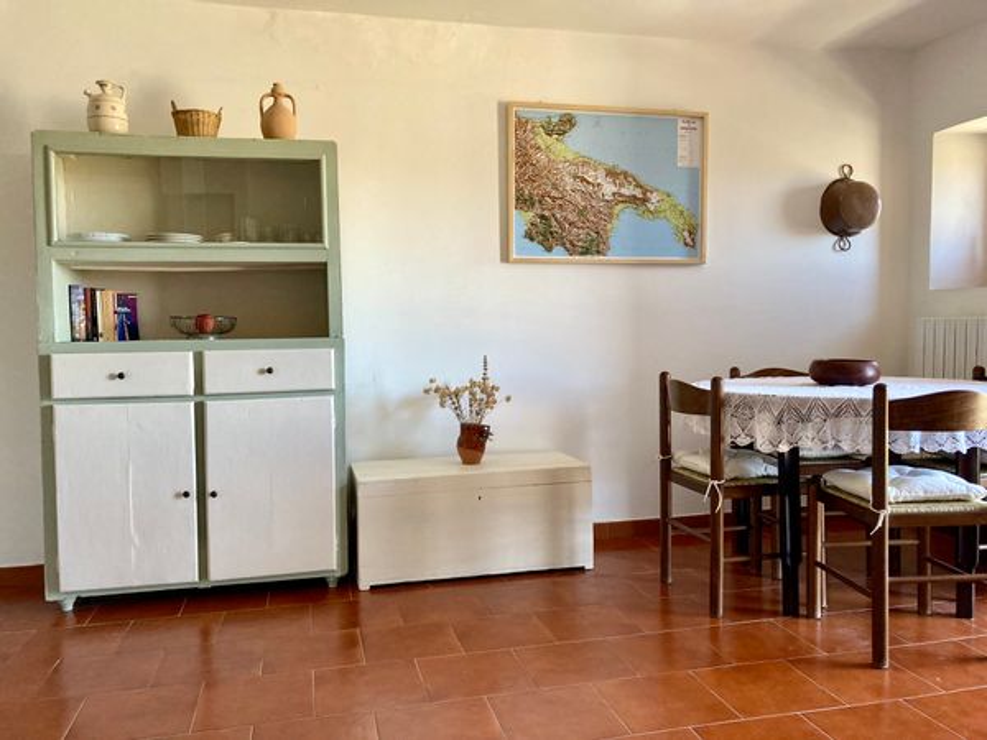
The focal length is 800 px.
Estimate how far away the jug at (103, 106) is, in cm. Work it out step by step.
Opposite edges: (106, 79), (106, 133)
True size ≈ 20.1 cm
Size in the image = 133 - 79 = 54 px
Depth = focal length * true size / size in the image = 800 * 20.1 / 54 = 297.8 cm
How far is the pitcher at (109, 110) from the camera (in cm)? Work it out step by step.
Opposite edges: (106, 79), (106, 133)
True size ≈ 20.1 cm
Size in the image = 133 - 79 = 54 px
Depth = focal length * true size / size in the image = 800 * 20.1 / 54 = 297.8 cm
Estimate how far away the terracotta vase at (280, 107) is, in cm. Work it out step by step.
Opposite edges: (277, 82), (277, 139)
True size ≈ 22.7 cm
Size in the image = 139 - 82 = 57 px
Depth = focal length * true size / size in the image = 800 * 22.7 / 57 = 318.6 cm
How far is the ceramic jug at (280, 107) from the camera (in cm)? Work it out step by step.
Opposite edges: (277, 81), (276, 139)
True size ≈ 22.7 cm
Size in the image = sqrt((277 - 276)^2 + (139 - 81)^2) = 58 px
Depth = focal length * true size / size in the image = 800 * 22.7 / 58 = 313.1 cm
